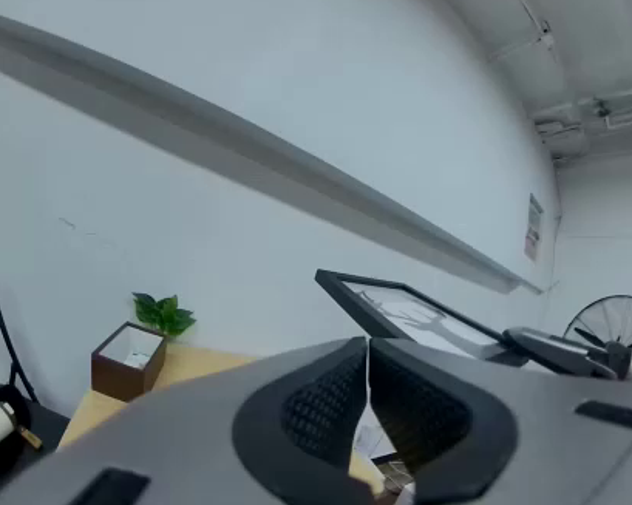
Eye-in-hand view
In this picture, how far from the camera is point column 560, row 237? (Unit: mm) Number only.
1897
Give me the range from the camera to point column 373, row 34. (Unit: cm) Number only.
80.2
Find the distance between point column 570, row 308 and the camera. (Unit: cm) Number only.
163.1
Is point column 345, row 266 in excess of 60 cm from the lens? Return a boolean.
true
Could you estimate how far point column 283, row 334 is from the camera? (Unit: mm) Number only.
959
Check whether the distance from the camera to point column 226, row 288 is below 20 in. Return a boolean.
false
